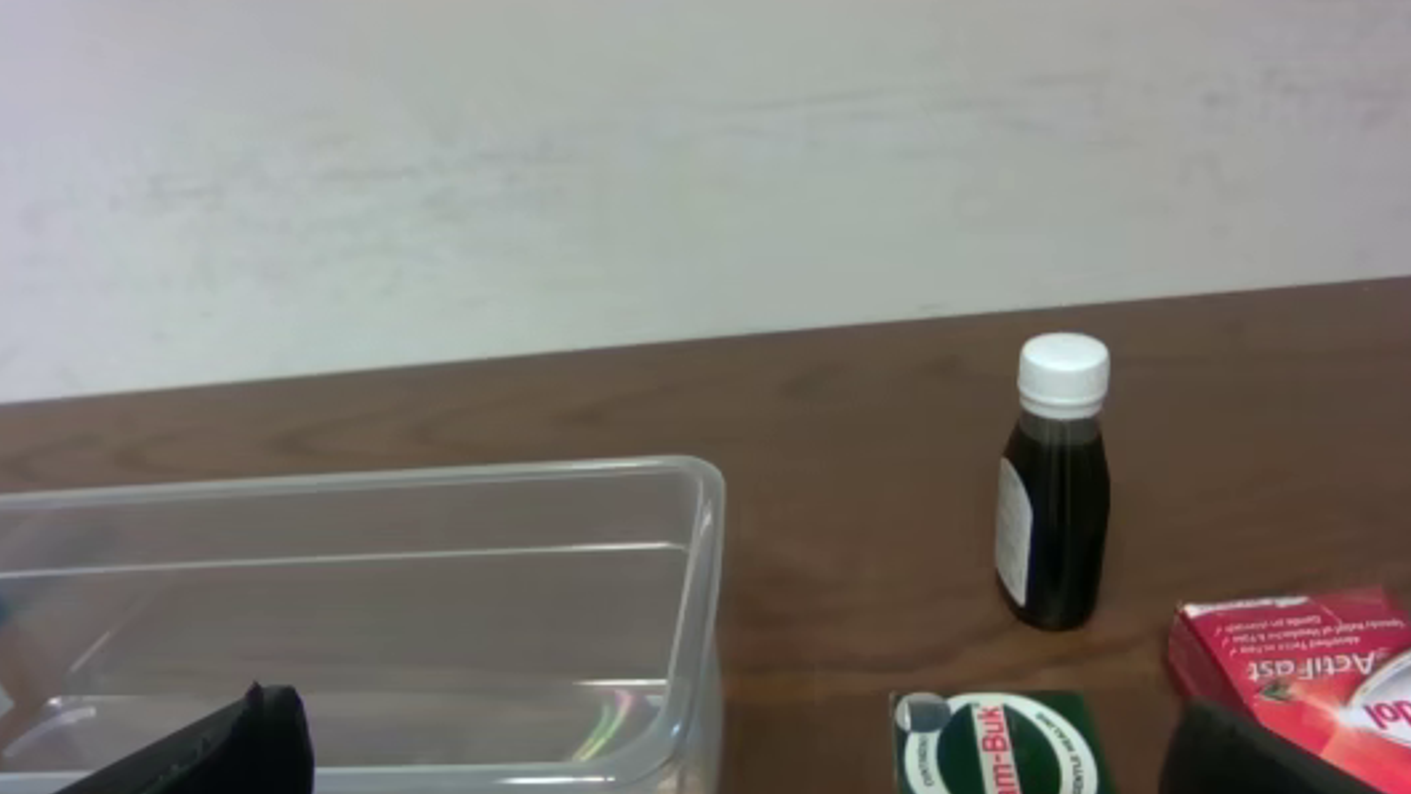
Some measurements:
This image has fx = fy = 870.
> Which vertical rule-of-thirds line is the bottle at pixel column 1052, row 472 farther from: left or right?
Left.
> Which direction, left or right, would a camera pan that heads away from the bottle at pixel column 1052, row 472?
Left.
> The red box at pixel column 1324, row 664 never gets reached by a sideways scan starting at the image centre if the scan goes which way, left or right?
Left.
